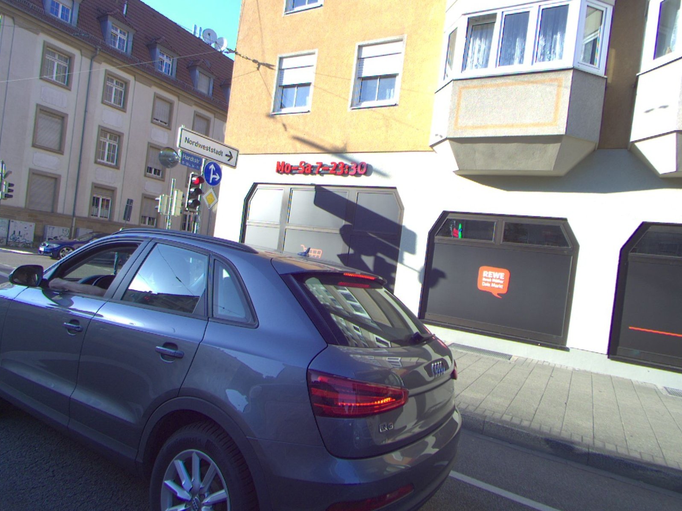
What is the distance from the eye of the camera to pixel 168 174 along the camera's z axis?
2979 cm

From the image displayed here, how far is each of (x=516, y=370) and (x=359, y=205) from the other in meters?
5.17

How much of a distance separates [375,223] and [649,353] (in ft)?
19.5

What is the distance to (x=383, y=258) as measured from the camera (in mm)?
10116

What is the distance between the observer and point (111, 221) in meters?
26.6

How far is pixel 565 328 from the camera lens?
8.16 meters

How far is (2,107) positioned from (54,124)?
98.5 inches

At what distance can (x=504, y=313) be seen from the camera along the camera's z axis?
8724 millimetres

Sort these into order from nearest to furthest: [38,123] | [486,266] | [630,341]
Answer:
[630,341] < [486,266] < [38,123]

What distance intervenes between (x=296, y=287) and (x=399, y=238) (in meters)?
8.01

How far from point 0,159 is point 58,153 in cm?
280

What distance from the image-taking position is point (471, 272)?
29.8ft

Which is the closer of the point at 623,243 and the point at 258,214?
the point at 623,243

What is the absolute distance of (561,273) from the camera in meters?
8.29

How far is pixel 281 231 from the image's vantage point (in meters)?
11.6

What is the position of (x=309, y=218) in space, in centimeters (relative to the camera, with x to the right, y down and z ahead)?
(-85, -96, 1121)

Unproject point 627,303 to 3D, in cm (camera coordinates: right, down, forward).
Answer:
(524, 85, 773)

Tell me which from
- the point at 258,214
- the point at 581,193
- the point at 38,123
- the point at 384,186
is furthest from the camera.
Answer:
the point at 38,123

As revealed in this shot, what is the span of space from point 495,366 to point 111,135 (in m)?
27.2

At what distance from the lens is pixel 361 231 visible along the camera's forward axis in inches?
409

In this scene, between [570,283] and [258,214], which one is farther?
[258,214]

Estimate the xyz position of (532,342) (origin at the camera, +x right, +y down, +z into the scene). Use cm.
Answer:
(378, 165, 831)

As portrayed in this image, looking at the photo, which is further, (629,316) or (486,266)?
(486,266)
